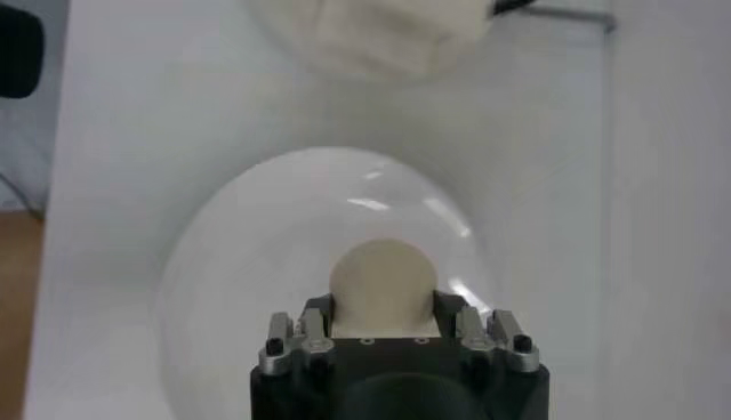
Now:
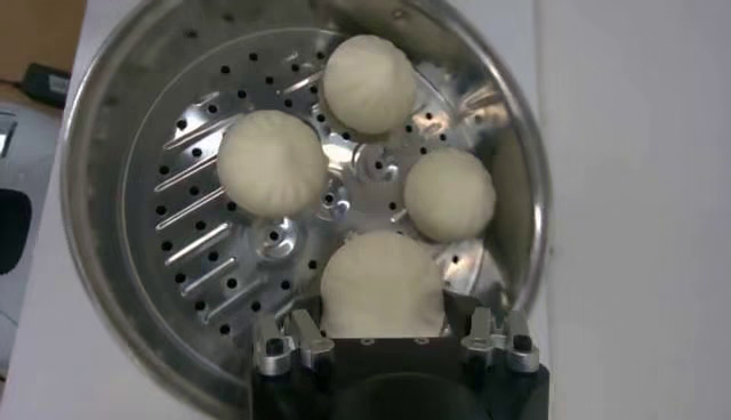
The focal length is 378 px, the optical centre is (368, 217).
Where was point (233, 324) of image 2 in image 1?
out of view
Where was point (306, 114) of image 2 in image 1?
out of view
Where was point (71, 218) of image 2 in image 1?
out of view
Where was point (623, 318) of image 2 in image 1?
[699, 62]
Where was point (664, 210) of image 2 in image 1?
out of view
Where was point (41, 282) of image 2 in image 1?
out of view
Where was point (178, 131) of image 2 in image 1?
out of view
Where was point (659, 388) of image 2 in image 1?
out of view
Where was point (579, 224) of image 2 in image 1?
out of view
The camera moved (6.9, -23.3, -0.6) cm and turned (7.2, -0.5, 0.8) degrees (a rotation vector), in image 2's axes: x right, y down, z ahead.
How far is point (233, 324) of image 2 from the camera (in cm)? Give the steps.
Match in image 1: out of view, so can't triangulate
Estimated depth ≈ 25.7 cm
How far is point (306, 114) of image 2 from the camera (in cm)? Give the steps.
Match in image 1: out of view, so can't triangulate
Estimated depth ≈ 30.1 cm
